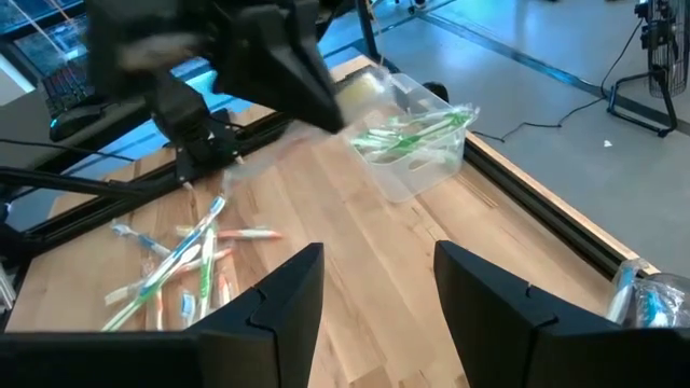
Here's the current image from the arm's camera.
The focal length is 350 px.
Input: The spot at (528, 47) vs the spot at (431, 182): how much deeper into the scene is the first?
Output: 68.9 in.
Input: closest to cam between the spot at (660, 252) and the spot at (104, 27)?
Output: The spot at (104, 27).
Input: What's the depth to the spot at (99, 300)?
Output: 20.0 in.
